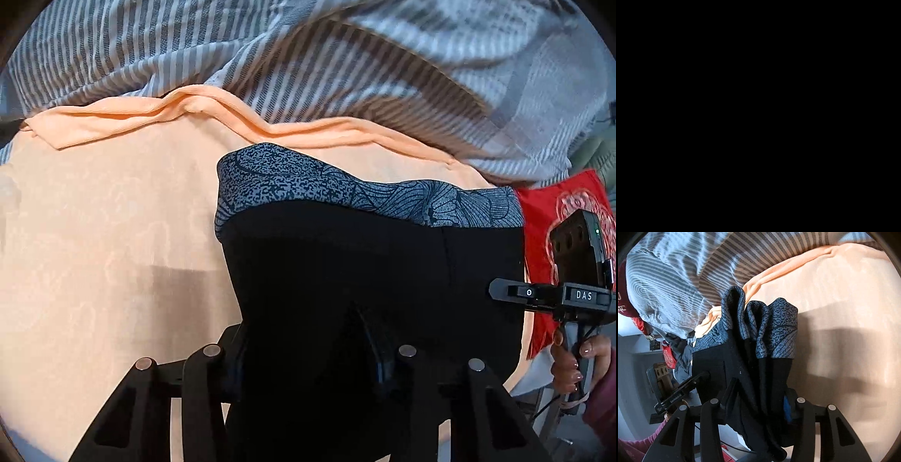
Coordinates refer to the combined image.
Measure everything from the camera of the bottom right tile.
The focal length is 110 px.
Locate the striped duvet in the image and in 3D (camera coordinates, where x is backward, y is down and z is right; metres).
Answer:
[679, 284], at (-0.227, -0.209, -0.247)

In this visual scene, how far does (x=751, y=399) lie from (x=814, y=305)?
156 mm

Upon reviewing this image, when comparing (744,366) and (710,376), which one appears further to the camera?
(710,376)

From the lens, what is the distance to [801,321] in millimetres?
159

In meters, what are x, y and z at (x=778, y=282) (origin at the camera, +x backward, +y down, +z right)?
(-0.190, -0.142, 0.039)

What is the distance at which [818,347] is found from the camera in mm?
140

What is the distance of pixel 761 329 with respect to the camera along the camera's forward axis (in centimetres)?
8.9

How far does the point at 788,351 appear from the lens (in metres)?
0.09

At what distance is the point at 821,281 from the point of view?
130 mm

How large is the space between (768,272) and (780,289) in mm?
50

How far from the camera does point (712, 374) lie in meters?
0.20

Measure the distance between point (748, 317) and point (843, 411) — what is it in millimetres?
170

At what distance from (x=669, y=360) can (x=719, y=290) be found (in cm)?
153.1

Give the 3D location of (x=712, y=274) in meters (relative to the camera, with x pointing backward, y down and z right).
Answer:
(-0.199, -0.185, -0.111)

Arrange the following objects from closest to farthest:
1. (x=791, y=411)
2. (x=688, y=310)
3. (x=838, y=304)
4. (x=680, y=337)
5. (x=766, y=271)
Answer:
(x=791, y=411) → (x=838, y=304) → (x=766, y=271) → (x=688, y=310) → (x=680, y=337)

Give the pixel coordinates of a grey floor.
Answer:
(634, 382)

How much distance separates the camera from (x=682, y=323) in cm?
46.6

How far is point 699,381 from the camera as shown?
7.92 inches

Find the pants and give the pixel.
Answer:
(745,373)

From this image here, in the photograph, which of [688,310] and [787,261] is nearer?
[787,261]
